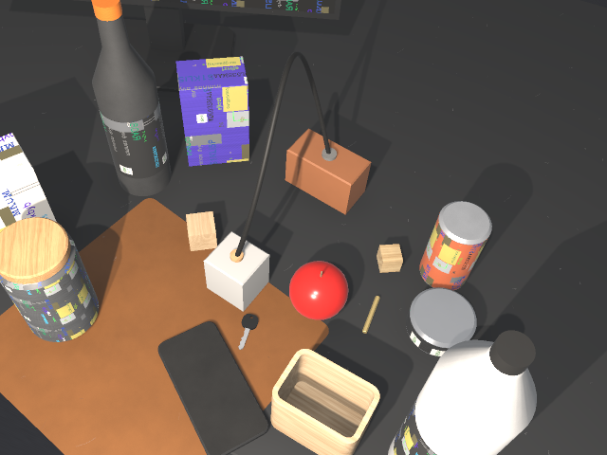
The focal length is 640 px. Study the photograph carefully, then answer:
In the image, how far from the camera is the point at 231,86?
2.776ft

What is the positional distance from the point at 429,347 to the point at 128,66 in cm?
49.7

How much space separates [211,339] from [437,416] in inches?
13.42

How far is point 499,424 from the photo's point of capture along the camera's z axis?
50.5 cm

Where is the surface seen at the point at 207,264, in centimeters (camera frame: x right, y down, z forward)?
(-11.9, 4.6, 78.7)

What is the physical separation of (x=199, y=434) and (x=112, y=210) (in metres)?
0.351

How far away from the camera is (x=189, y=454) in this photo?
717mm

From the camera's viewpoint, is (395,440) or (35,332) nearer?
(395,440)

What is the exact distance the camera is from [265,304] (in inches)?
32.76

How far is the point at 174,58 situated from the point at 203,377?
0.575 m

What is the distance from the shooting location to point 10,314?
31.64 inches

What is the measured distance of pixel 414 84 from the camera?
43.13 inches

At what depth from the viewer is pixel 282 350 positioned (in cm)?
79.7

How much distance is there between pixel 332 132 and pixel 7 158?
48.5 cm

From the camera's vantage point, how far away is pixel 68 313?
0.738m

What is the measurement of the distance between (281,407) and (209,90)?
0.421m

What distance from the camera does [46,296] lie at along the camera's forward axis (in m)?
0.693

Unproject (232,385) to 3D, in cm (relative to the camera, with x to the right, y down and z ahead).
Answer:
(-8.4, 18.8, 75.8)

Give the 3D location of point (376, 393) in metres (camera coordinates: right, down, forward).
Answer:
(0.078, 0.179, 0.684)
